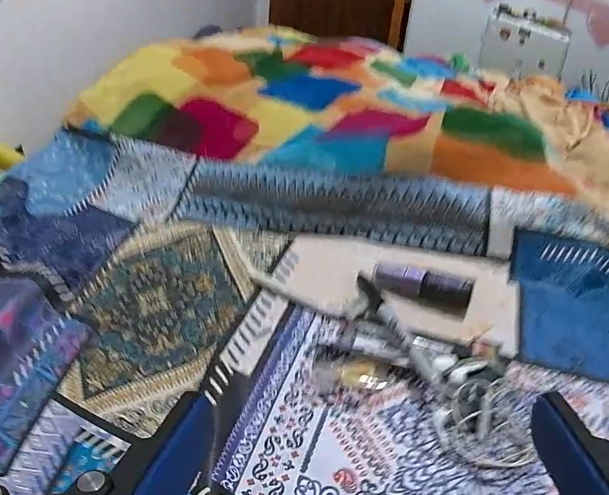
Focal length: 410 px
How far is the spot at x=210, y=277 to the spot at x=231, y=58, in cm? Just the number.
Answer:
50.0
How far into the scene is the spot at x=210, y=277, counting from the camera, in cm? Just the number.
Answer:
35.4
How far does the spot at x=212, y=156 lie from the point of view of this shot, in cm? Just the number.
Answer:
55.9
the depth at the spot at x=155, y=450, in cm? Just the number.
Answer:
8.2
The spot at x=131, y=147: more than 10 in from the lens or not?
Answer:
yes
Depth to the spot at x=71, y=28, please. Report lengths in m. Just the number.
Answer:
1.095
